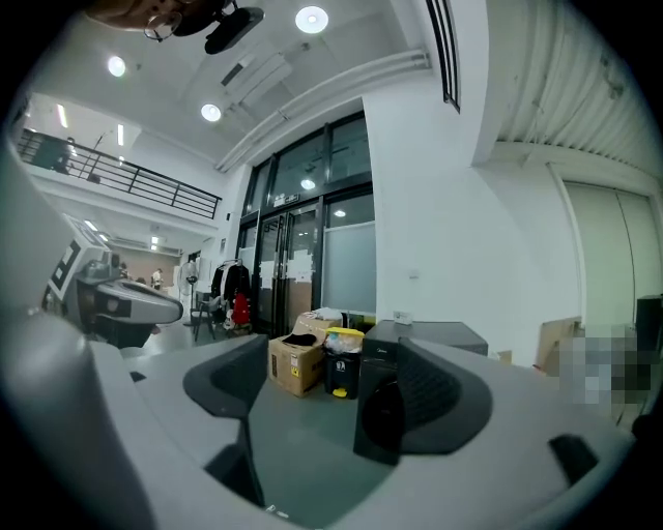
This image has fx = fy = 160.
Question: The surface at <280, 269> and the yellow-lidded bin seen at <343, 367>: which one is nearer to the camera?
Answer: The yellow-lidded bin seen at <343, 367>.

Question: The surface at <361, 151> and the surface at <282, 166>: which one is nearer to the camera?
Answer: The surface at <361, 151>.

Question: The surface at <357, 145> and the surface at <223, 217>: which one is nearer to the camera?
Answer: The surface at <357, 145>.

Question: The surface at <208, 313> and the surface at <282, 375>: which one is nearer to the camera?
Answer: The surface at <282, 375>.

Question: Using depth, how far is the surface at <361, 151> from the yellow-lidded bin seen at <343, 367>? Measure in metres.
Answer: 3.40 m.

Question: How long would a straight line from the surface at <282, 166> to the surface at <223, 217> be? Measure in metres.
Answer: 2.61 m.

